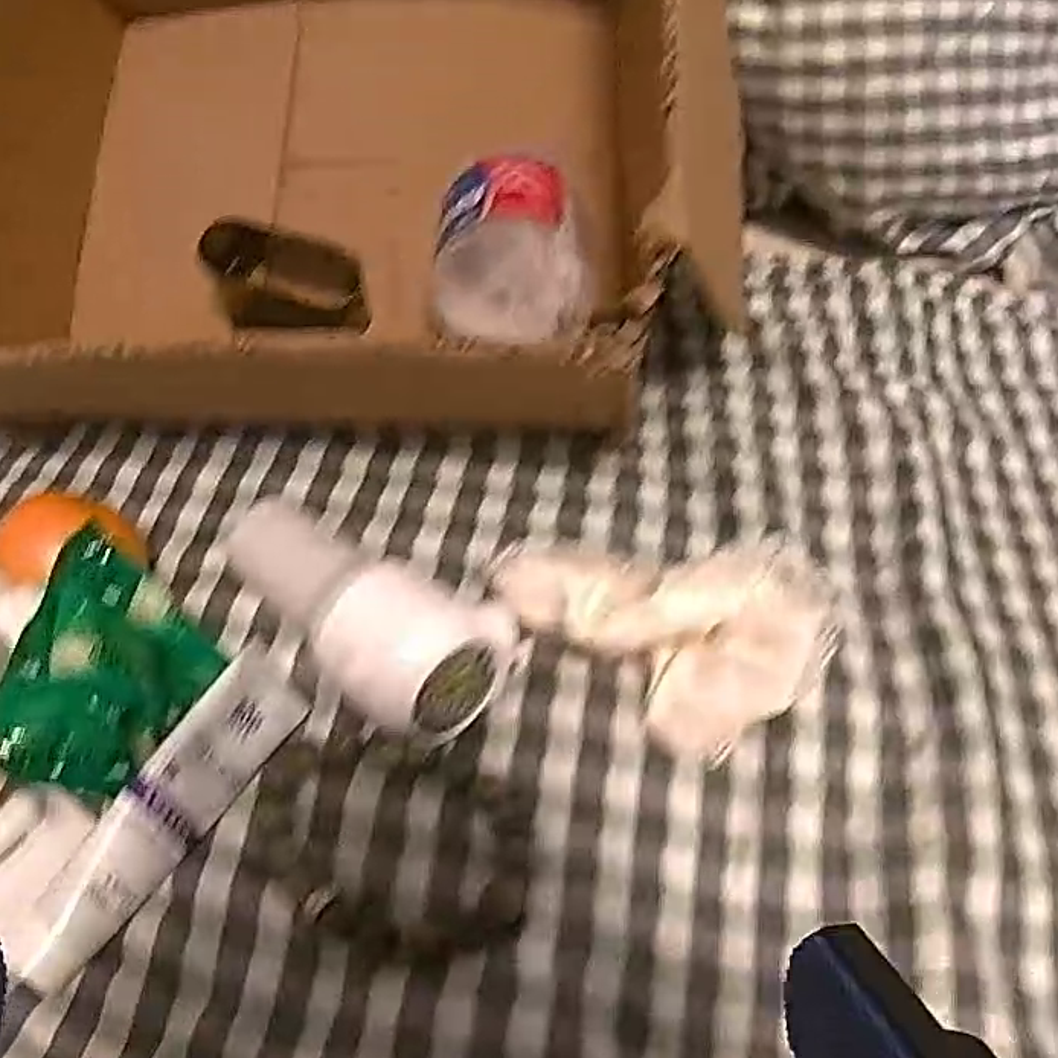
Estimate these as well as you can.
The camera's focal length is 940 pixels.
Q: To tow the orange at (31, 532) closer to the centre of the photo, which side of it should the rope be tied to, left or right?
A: Right.
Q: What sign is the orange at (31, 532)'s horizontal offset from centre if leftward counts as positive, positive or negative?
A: Positive.
